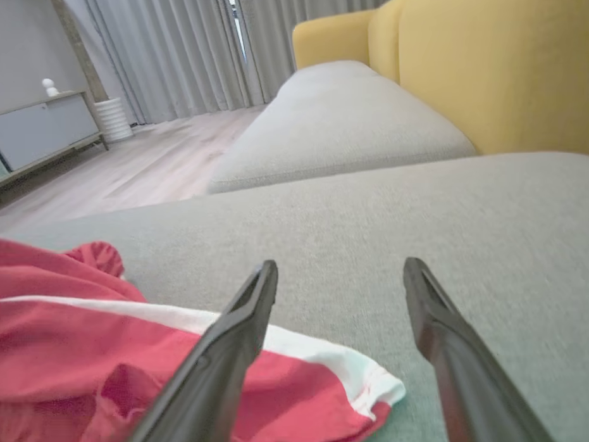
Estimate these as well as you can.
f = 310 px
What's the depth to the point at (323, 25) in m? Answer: 2.45 metres.
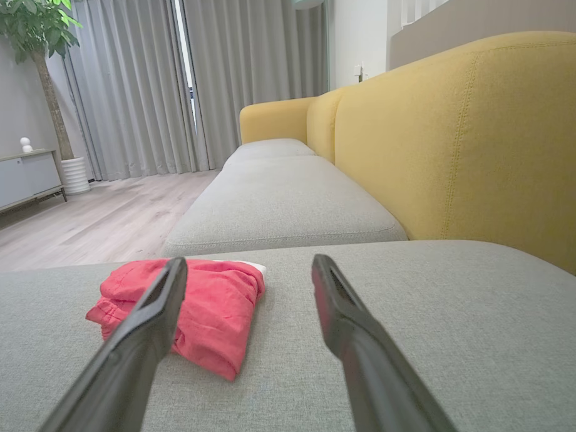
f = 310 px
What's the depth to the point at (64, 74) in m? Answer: 3.28 metres.
